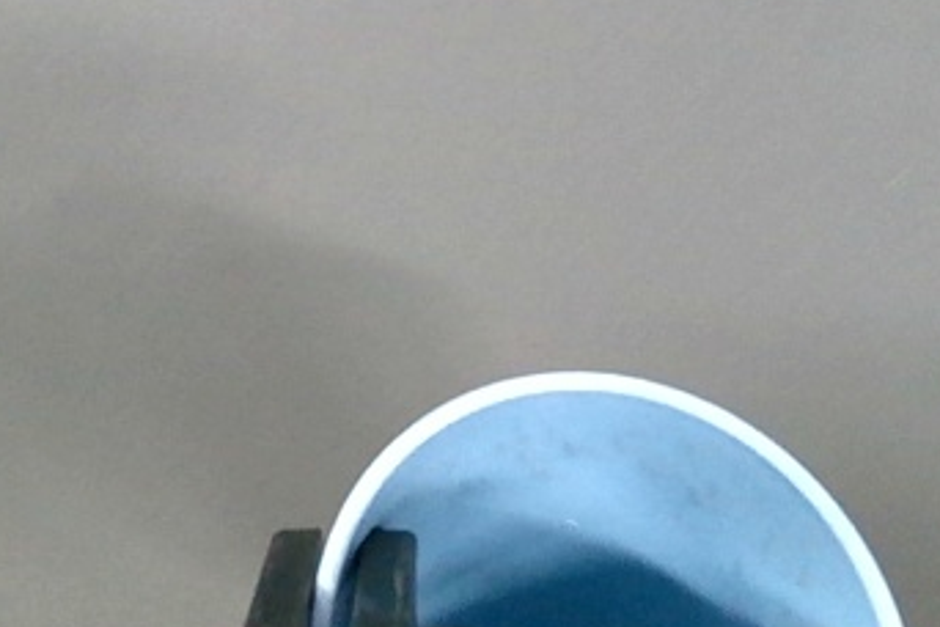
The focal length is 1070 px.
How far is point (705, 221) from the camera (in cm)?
29.3
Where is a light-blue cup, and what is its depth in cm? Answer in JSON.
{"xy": [625, 611], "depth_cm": 18.7}
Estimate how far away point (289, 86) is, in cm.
30.7
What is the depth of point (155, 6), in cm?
31.0
